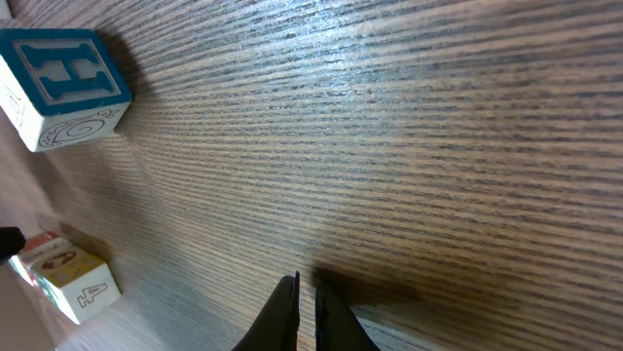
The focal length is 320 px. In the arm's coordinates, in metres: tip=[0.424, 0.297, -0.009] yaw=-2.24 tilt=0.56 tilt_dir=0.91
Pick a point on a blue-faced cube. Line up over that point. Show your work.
Blue-faced cube: pixel (65, 98)
Going straight down, the gripper lands at: (315, 281)
Offset right in the image ≈ -0.082 m
Offset up in the image ≈ 0.051 m
Image right, in the arm's axes = (cos(yaw), sin(yaw)) = (cos(-2.24), sin(-2.24)) = (-0.620, -0.784)
Image up, in the arm's axes = (-sin(yaw), cos(yaw)) = (0.784, -0.620)
Move = offset right × image right + offset up × image up = -0.082 × (-0.620, -0.784) + 0.051 × (0.784, -0.620) = (0.091, 0.033) m
Target = tip + move = (0.424, 0.297) + (0.091, 0.033) = (0.515, 0.330) m
Length of the move = √(0.091² + 0.033²) = 0.097 m
Lined up already (within 0.02 m)? 0.097 ≥ 0.02, so no
